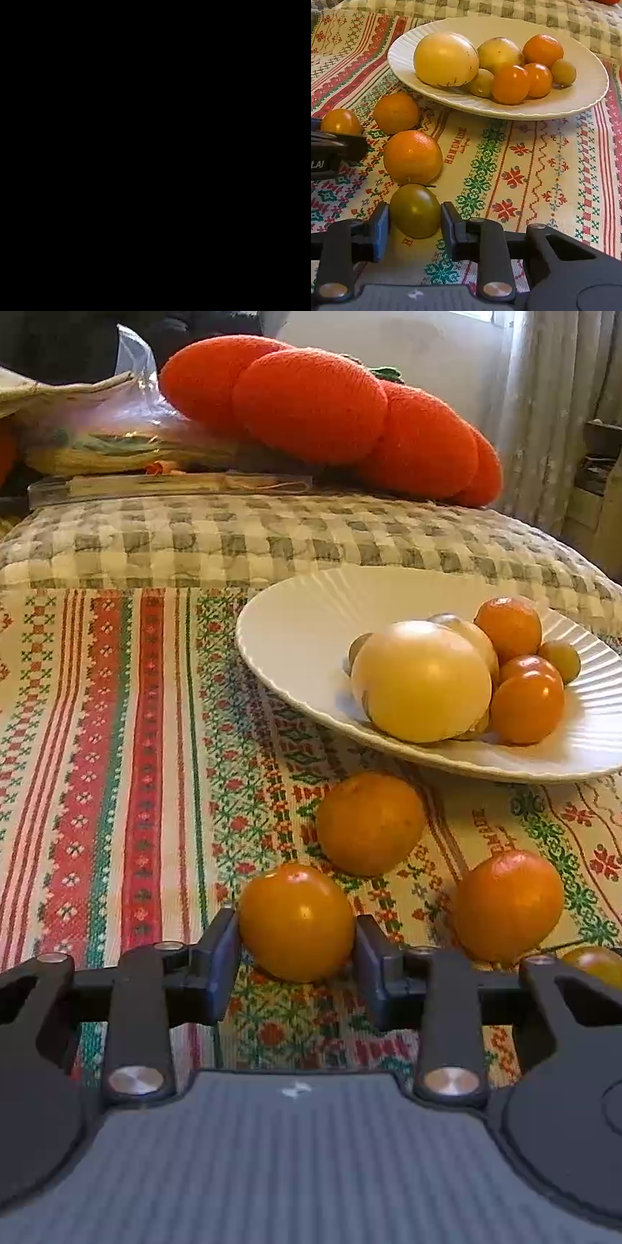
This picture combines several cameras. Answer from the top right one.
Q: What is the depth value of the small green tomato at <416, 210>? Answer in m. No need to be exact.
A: 0.14 meters
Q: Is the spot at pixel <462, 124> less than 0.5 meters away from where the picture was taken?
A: Yes
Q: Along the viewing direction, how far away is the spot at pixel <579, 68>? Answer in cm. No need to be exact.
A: 26 centimeters
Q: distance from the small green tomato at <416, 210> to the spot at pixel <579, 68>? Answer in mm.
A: 224 millimeters
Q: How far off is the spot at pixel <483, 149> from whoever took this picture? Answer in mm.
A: 217 millimeters
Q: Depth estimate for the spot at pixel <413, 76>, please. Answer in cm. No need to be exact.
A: 23 centimeters
